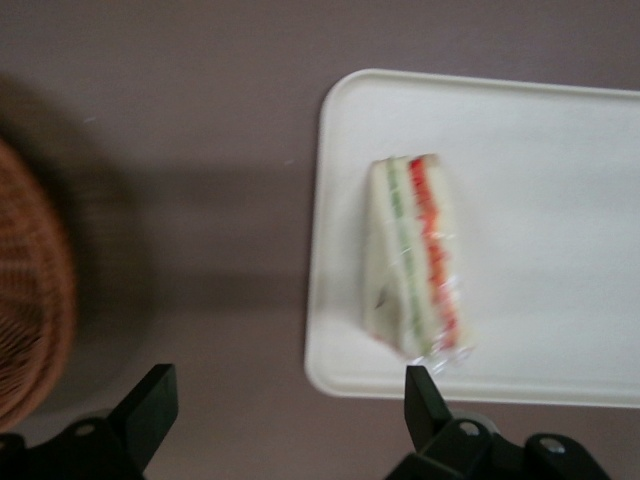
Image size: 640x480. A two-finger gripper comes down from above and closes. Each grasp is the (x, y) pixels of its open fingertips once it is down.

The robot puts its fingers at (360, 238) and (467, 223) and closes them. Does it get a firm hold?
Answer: Yes

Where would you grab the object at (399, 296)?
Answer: [[362, 268], [472, 288]]

